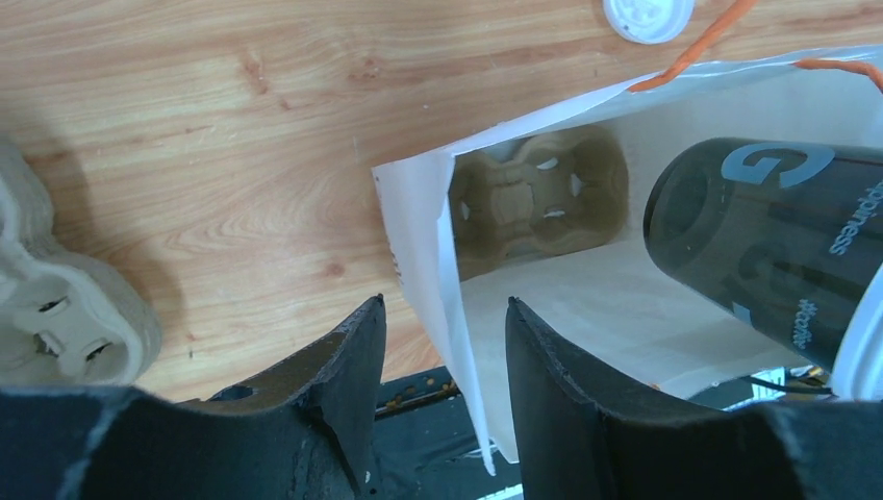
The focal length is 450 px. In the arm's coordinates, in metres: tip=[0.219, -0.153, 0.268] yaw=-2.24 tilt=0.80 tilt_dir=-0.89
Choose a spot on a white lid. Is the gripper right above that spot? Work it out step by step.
White lid: pixel (645, 28)
Where the gripper would land: (445, 307)
Offset right in the image ≈ 0.244 m
Offset up in the image ≈ 0.201 m
Image right, in the arm's axes = (cos(yaw), sin(yaw)) = (cos(-2.24), sin(-2.24)) = (-0.620, -0.784)
Image up, in the arm's axes = (-sin(yaw), cos(yaw)) = (0.784, -0.620)
Move = offset right · image right + offset up · image up = 0.244 · (-0.620, -0.784) + 0.201 · (0.784, -0.620) = (0.006, -0.316) m
Target = tip + move = (0.219, -0.153) + (0.006, -0.316) = (0.225, -0.469) m
Distance to move = √(0.006² + (-0.316)²) = 0.316 m
Lined up (within 0.02 m)? 0.316 ≥ 0.02, so no
